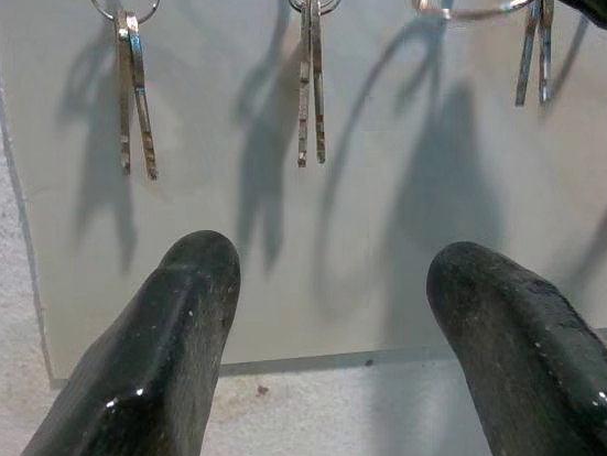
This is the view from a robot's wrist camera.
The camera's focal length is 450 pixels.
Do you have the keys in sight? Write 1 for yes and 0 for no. 1
